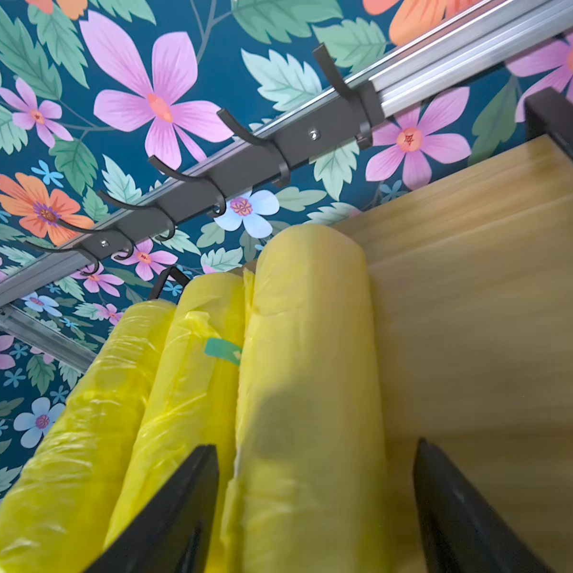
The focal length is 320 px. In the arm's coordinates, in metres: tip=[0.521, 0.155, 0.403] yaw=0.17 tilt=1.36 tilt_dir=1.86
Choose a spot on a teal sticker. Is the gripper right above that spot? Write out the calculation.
Teal sticker: pixel (219, 349)
Spot straight below the gripper: (308, 462)
Offset right in the picture ≈ -0.046 m
Offset up in the picture ≈ 0.053 m
Picture right, in the arm's axes = (cos(yaw), sin(yaw)) = (cos(0.17), sin(0.17)) = (0.986, 0.169)
Picture up, in the arm's axes = (-sin(yaw), cos(yaw)) = (-0.169, 0.986)
Move = offset right × picture right + offset up × picture up = -0.046 × (0.986, 0.169) + 0.053 × (-0.169, 0.986) = (-0.054, 0.044) m
Target = tip + move = (0.521, 0.155) + (-0.054, 0.044) = (0.467, 0.199) m
Length of the move = √((-0.054)² + 0.044²) = 0.070 m
Lined up (within 0.02 m)? 0.070 ≥ 0.02, so no
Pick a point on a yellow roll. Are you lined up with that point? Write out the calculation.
Yellow roll: pixel (47, 528)
Spot straight below the gripper: (308, 462)
Offset right in the picture ≈ -0.111 m
Offset up in the picture ≈ -0.004 m
Picture right, in the arm's axes = (cos(yaw), sin(yaw)) = (cos(0.17), sin(0.17)) = (0.986, 0.169)
Picture up, in the arm's axes = (-sin(yaw), cos(yaw)) = (-0.169, 0.986)
Move = offset right × picture right + offset up × picture up = -0.111 × (0.986, 0.169) + (-0.004) × (-0.169, 0.986) = (-0.109, -0.023) m
Target = tip + move = (0.521, 0.155) + (-0.109, -0.023) = (0.412, 0.132) m
Length of the move = √((-0.109)² + (-0.023)²) = 0.111 m
Lined up (within 0.02 m)? 0.111 ≥ 0.02, so no
